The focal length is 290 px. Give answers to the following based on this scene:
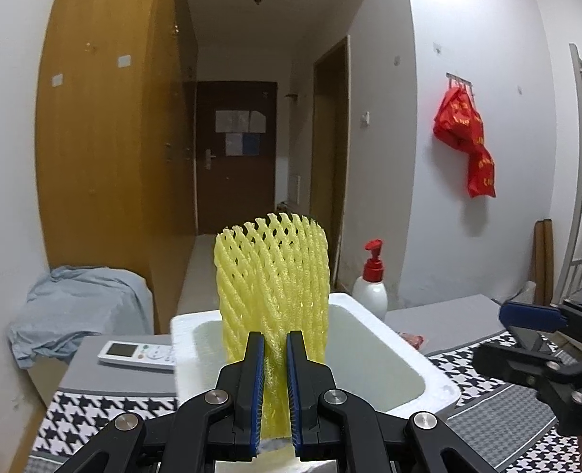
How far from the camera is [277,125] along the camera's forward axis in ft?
11.860

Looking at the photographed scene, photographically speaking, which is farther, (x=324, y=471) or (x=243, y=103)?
(x=243, y=103)

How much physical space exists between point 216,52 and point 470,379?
4.022 metres

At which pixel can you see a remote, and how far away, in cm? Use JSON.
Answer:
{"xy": [139, 354], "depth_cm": 37.4}

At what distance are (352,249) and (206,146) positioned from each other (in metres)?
2.406

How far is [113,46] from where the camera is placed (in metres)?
0.934

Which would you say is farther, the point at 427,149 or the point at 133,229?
the point at 427,149

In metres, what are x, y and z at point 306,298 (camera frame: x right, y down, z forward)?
(0.008, 0.030, 0.139)

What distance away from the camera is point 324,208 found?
2.863 metres

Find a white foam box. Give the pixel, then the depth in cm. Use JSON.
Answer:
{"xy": [429, 376], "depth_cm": 17.3}

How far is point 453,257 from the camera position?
1512 mm

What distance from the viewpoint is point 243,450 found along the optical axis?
0.061 metres

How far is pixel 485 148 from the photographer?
129.7cm

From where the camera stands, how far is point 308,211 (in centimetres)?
300.3

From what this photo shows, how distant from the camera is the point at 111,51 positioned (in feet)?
3.082

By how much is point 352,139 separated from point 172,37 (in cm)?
142.0

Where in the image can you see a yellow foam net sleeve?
[272,285]

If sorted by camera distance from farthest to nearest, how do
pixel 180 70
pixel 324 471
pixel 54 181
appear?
pixel 180 70, pixel 54 181, pixel 324 471

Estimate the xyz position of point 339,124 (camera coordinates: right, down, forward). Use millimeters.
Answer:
(400, -913, 2253)

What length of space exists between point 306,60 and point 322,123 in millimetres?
861
